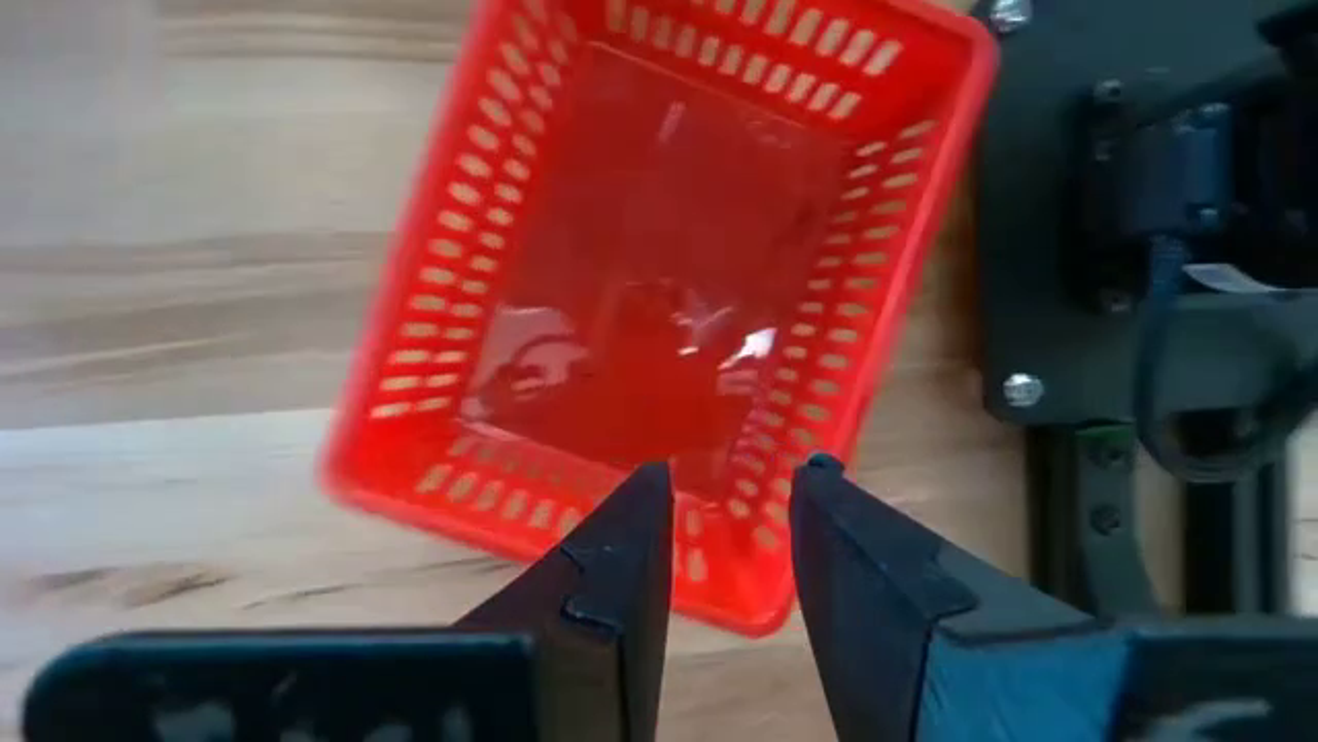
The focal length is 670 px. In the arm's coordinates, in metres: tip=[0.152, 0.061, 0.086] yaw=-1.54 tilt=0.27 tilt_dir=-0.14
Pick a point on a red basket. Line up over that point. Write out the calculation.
Red basket: pixel (692, 163)
Where the gripper would land: (690, 404)
Gap right in the picture ~ 0.000 m
Gap up in the picture ~ 0.074 m
Picture right, in the arm's axes = (cos(yaw), sin(yaw)) = (cos(-1.54), sin(-1.54)) = (0.031, -1.000)
Picture up, in the arm's axes = (-sin(yaw), cos(yaw)) = (1.000, 0.031)
Move = gap right * picture right + gap up * picture up = 0.000 * (0.031, -1.000) + 0.074 * (1.000, 0.031) = (0.074, 0.002) m
New position = tip + move = (0.152, 0.061) + (0.074, 0.002) = (0.226, 0.063) m
Distance to move = sqrt(0.074**2 + 0.002**2) = 0.074 m
Lined up before moving (within 0.02 m)? 0.074 >= 0.02, so no
